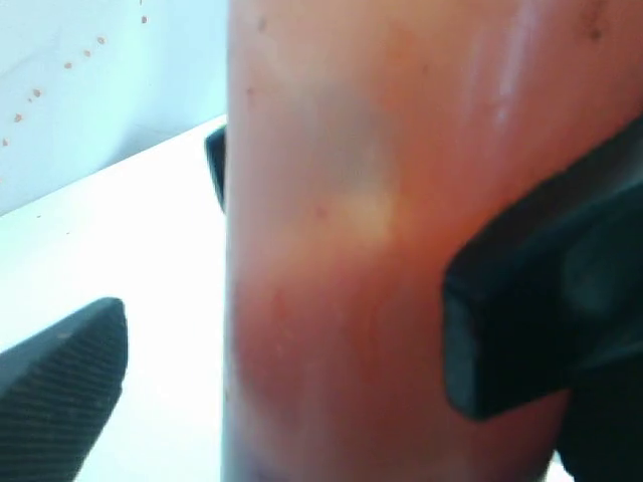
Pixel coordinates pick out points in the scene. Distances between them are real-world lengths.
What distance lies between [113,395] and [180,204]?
1.245 feet

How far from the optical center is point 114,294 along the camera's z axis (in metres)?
0.352

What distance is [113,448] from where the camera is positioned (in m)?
0.244

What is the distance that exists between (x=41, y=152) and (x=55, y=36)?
4.34 inches

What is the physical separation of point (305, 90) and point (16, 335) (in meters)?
0.335

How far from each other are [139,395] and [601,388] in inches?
9.85

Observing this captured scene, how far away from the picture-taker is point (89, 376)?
0.092 m

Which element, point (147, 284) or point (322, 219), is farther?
point (147, 284)

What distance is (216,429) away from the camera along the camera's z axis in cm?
25.0

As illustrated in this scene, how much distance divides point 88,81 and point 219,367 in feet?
1.206

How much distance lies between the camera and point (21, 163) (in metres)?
0.474

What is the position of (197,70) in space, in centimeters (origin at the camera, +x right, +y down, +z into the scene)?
(-15.5, -18.9, 63.2)

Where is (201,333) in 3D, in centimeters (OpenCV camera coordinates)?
(-7.4, 7.2, 31.1)

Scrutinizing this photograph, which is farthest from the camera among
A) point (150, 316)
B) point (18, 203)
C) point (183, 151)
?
point (183, 151)

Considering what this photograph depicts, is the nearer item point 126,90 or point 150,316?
point 150,316

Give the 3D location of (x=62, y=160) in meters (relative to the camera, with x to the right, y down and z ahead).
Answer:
(-0.263, -0.060, 0.511)

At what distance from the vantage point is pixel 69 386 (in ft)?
0.282

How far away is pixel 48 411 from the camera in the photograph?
3.15 inches

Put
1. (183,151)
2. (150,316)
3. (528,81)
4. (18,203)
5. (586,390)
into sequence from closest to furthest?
(528,81), (586,390), (150,316), (18,203), (183,151)

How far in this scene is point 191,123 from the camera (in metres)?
0.648

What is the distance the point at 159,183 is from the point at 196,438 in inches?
12.58

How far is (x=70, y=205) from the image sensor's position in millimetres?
476

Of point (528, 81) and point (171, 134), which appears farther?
point (171, 134)
